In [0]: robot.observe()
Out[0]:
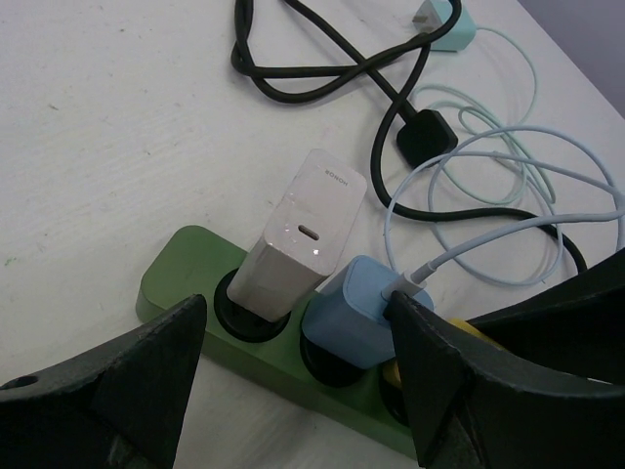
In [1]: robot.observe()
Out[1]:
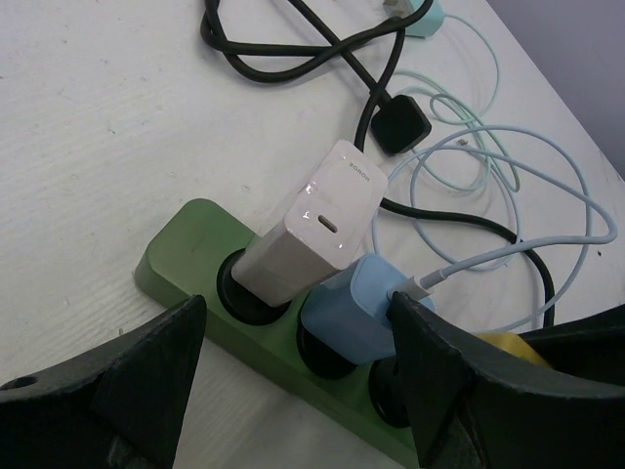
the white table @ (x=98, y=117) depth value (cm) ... 19.6
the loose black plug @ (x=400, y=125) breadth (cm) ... 3.8
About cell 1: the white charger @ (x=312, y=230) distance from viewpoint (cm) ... 13.0
